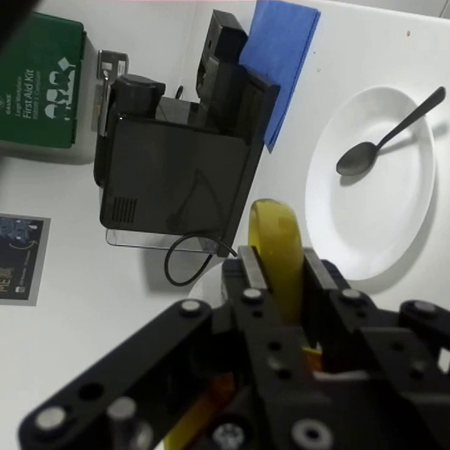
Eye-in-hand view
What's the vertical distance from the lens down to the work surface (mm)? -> 286 mm
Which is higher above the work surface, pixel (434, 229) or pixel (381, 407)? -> Pixel (381, 407)
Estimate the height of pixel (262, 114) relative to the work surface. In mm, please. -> 15 mm
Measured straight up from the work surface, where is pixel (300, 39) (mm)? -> 0 mm
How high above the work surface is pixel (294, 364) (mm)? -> 237 mm
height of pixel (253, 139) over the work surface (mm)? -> 18 mm
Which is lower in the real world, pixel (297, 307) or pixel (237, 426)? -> Pixel (297, 307)
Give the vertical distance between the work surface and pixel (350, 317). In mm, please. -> 210 mm
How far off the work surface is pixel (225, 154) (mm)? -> 56 mm
